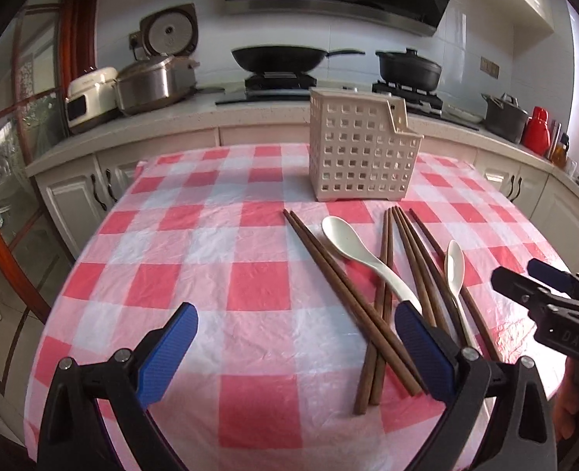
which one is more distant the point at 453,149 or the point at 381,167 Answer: The point at 453,149
